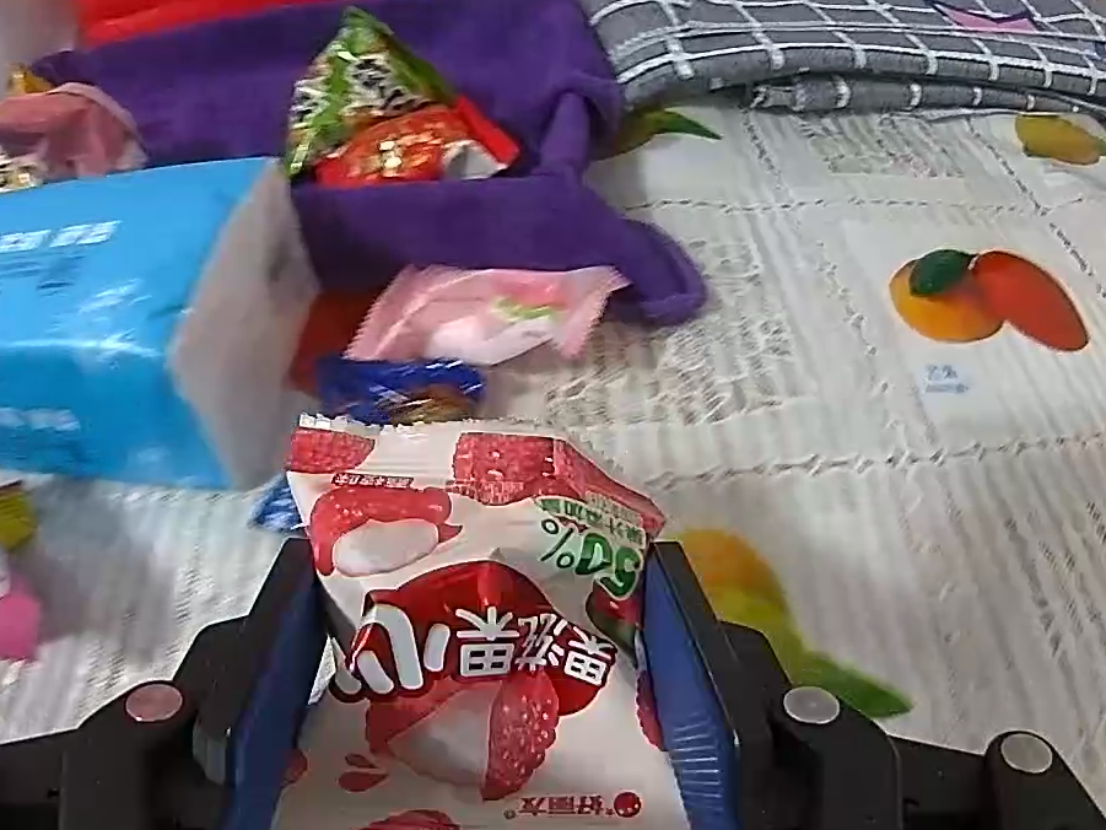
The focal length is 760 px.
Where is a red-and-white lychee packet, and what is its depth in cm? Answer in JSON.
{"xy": [484, 725], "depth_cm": 9.3}
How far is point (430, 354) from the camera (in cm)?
21.5
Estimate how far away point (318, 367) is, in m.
0.213
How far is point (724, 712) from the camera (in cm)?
7.6
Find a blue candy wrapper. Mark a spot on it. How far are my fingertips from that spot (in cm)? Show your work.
Where the fingertips would meet: at (490, 574), depth: about 12.9 cm
Blue candy wrapper: at (376, 392), depth: about 20.8 cm
Forward = object depth - fingertip depth = 20.8 - 12.9 = 7.9 cm
Right of the fingertips: about -3.1 cm
Down from the fingertips: about -2.9 cm
Straight-line distance = sqrt(forward^2 + right^2 + down^2) = sqrt(7.9^2 + (-3.1)^2 + (-2.9)^2) = 9.0 cm
